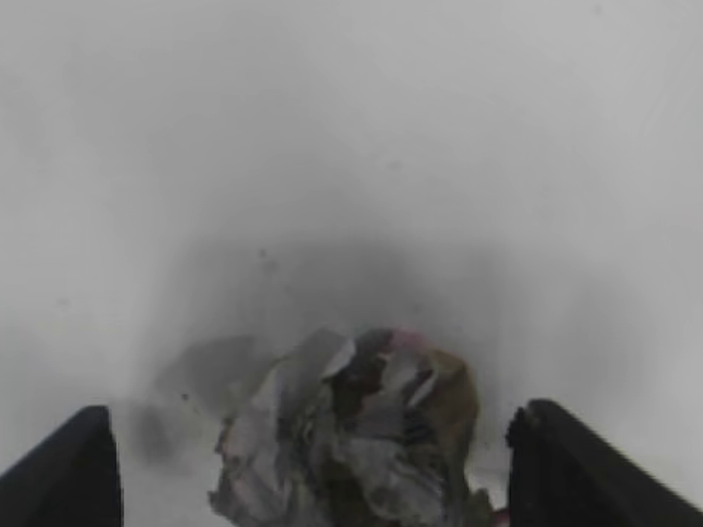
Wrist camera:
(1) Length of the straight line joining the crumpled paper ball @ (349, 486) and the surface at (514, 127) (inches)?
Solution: 2.5 in
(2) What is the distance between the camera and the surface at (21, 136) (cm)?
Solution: 11.2 cm
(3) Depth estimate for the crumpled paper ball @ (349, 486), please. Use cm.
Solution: 11.8 cm
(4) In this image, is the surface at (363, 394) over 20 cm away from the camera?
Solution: nope
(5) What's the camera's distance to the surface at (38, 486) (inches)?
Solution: 3.5 in
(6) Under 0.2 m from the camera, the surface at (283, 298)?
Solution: yep
